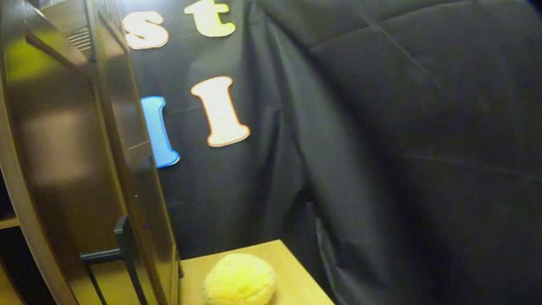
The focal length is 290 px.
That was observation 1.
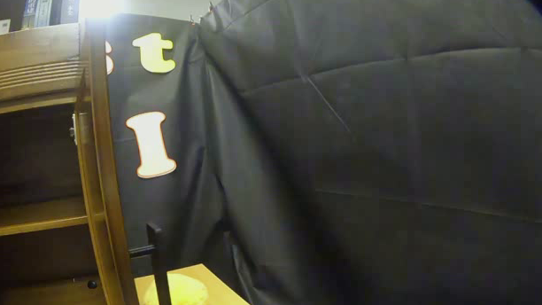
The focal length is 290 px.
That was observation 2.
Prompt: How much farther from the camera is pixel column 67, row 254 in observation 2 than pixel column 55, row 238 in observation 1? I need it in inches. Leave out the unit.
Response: 20.2

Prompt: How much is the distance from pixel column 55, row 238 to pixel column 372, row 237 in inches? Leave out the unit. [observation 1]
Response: 35.6

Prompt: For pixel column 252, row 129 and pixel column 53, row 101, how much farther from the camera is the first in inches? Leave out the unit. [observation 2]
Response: 30.7

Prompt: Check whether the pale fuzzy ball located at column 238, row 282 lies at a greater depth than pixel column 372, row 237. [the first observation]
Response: No

